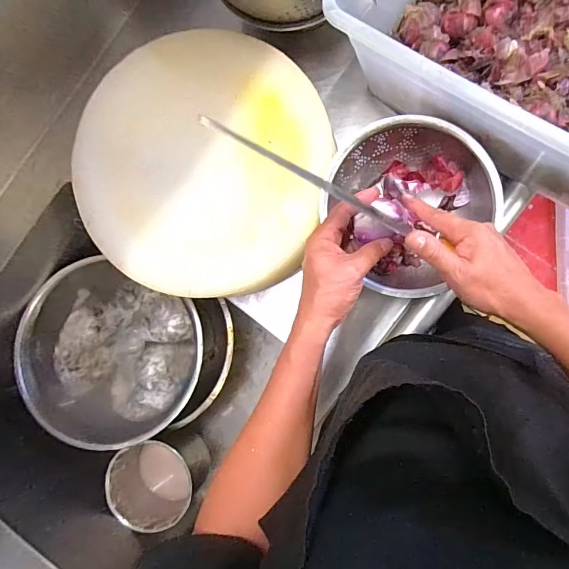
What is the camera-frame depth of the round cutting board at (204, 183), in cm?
53.9
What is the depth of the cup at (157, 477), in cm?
83.2
